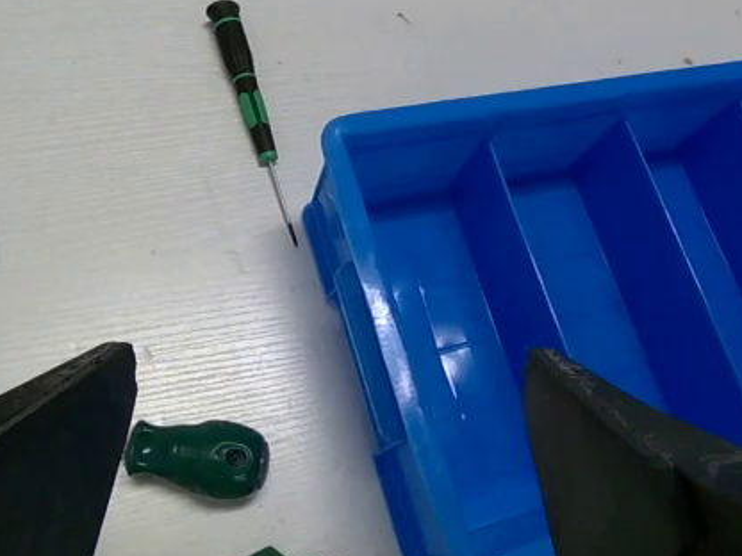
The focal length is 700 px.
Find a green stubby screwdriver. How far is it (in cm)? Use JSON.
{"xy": [200, 458], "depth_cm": 29.8}
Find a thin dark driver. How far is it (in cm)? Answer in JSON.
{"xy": [248, 100], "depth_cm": 38.0}
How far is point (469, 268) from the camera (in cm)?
38.6
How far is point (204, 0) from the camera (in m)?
0.41
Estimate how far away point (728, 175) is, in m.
0.41
